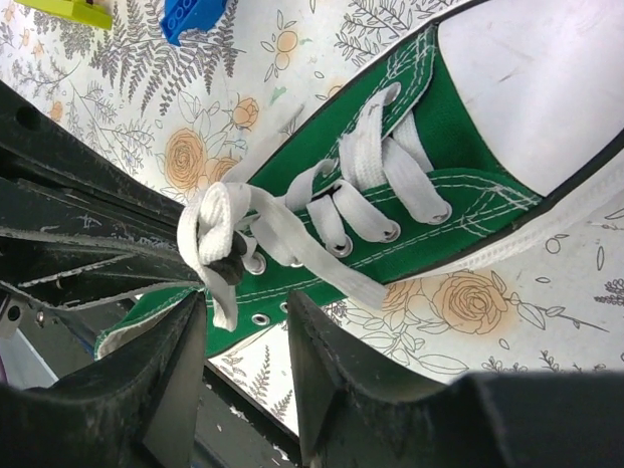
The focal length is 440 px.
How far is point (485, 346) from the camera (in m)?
0.180
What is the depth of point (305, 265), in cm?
15.2
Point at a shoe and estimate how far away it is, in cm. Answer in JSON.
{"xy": [496, 126], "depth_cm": 13.3}
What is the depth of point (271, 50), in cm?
23.5
